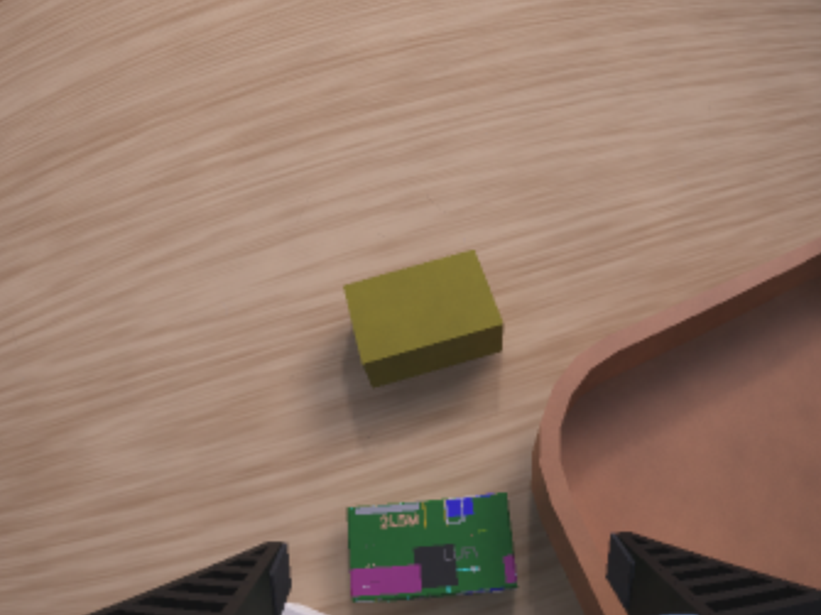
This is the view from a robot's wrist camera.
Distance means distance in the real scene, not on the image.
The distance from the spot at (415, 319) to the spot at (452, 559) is 3.9 inches.
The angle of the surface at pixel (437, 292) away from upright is 90°.
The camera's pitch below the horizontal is 59°.
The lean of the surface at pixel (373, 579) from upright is 90°.
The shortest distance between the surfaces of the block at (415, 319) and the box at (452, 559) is 2.2 inches.
